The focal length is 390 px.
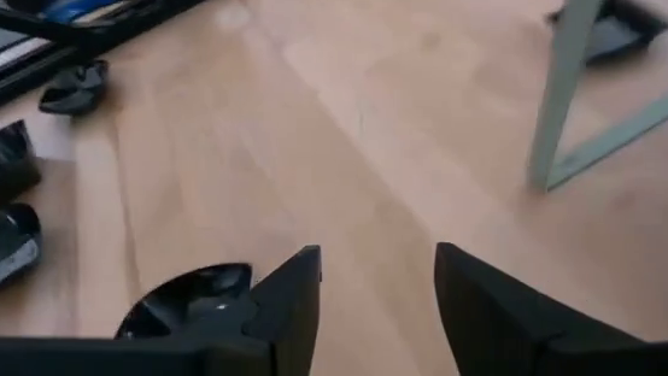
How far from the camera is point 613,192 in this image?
8.82 inches

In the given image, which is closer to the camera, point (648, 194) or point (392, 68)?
point (648, 194)

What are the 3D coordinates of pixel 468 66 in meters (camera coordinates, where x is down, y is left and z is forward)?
(-0.100, -0.111, 0.321)

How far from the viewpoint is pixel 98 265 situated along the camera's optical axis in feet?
0.978

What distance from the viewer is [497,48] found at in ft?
1.065

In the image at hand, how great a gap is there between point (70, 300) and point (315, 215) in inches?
7.55

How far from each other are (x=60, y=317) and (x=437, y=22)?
15.57 inches

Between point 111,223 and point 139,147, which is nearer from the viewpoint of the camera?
point 111,223

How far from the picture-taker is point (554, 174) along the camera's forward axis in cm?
24.0

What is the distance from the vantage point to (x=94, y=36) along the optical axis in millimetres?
516

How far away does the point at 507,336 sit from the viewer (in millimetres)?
68

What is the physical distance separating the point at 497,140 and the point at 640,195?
88 millimetres

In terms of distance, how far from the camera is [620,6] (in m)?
0.301

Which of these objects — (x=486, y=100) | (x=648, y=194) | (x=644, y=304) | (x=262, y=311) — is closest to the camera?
(x=262, y=311)

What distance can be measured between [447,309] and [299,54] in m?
0.351

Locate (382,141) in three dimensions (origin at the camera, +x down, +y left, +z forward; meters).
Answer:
(-0.035, -0.037, 0.297)

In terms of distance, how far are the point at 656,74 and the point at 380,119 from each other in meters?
0.192

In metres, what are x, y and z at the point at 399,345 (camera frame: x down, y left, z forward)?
(0.084, -0.035, 0.206)

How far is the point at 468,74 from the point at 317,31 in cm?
17.6

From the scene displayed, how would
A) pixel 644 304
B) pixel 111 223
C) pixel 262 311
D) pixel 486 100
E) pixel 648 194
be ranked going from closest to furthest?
pixel 262 311 → pixel 644 304 → pixel 648 194 → pixel 486 100 → pixel 111 223

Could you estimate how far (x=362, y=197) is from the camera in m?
0.271

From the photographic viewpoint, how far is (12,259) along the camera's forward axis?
0.982 ft
